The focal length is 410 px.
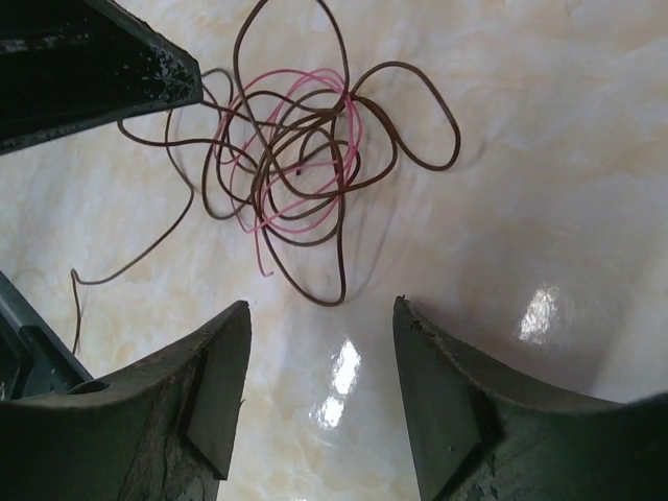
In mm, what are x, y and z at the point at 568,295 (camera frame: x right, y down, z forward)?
(71, 13, 122)

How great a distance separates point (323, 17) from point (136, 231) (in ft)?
0.580

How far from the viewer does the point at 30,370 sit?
0.325m

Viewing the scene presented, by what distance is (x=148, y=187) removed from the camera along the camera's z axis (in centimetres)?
27.1

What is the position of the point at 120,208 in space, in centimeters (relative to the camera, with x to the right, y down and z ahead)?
(-15.2, -3.3, 28.9)

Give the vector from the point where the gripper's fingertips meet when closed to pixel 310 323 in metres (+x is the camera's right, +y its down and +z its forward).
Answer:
(-0.006, 0.009, 0.027)

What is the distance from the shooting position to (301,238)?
187 millimetres

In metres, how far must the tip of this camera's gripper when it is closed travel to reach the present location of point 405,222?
0.046

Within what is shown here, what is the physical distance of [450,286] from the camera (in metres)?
0.144

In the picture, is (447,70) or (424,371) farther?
(447,70)

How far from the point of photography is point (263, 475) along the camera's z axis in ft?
0.581

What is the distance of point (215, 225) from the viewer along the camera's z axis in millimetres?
224

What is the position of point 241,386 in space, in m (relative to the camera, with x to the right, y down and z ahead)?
(-0.029, 0.042, 0.130)

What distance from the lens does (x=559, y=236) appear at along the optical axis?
12.6 cm

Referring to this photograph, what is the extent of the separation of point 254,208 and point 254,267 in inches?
1.18

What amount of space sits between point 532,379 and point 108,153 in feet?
1.090

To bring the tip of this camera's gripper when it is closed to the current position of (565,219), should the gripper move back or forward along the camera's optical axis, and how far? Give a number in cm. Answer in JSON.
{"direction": "back", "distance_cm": 2.3}

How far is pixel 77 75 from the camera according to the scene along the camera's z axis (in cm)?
11.7

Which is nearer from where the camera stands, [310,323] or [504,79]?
[504,79]

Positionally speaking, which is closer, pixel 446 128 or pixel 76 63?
pixel 76 63

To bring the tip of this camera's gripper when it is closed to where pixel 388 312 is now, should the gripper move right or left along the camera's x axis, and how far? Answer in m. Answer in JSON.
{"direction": "right", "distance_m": 0.025}

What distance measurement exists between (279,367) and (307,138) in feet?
0.351

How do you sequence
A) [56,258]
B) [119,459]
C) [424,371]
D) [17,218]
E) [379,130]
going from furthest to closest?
[17,218] → [56,258] → [379,130] → [424,371] → [119,459]

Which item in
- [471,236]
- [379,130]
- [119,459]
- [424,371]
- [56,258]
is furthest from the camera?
[56,258]

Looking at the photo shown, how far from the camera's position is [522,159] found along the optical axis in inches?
5.37

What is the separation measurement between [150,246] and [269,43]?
0.465 ft

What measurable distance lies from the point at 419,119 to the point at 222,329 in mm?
110
